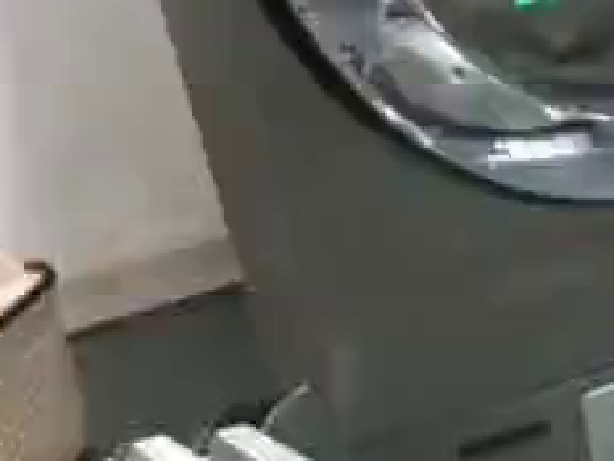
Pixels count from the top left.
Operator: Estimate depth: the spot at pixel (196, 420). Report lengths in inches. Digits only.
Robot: 44.1
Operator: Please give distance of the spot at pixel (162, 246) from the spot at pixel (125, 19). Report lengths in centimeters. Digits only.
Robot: 36.8
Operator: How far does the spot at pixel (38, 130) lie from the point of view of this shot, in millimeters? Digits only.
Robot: 1424
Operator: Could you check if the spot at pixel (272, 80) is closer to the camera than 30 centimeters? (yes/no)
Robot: No
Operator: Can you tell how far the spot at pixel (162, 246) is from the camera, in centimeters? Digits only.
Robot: 150.6
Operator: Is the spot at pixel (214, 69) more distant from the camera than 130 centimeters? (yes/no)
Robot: No
